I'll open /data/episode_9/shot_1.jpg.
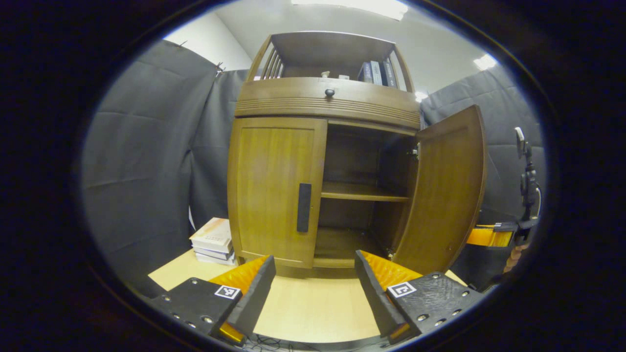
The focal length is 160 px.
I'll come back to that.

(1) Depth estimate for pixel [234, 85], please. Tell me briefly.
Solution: Depth: 93.9 centimetres.
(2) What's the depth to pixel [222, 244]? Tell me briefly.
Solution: I'd estimate 49.5 centimetres.
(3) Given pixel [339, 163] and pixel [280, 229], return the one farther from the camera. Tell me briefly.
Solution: Pixel [339, 163] is further.
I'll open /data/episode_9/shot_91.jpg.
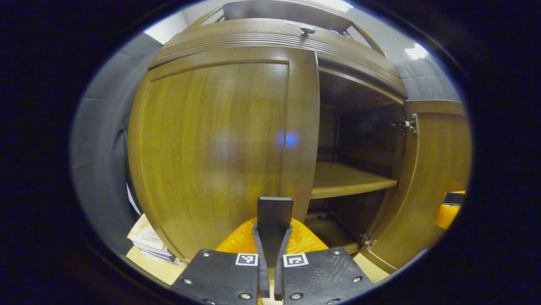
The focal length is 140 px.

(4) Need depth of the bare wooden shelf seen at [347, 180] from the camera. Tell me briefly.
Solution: About 25.5 centimetres from the camera.
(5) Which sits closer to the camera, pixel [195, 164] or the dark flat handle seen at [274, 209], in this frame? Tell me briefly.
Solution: Pretty sure it's the dark flat handle seen at [274, 209].
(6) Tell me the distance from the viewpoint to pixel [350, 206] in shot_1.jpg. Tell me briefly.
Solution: I'd estimate 82.1 centimetres.
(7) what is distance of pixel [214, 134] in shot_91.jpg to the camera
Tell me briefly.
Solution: The depth is 15.2 centimetres.
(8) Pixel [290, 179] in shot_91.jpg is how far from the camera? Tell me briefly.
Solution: It's 16.2 centimetres away.
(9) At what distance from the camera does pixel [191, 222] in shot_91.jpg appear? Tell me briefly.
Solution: Around 16.9 centimetres.
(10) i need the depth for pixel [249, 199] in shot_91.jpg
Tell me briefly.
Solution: The depth is 16.4 centimetres.
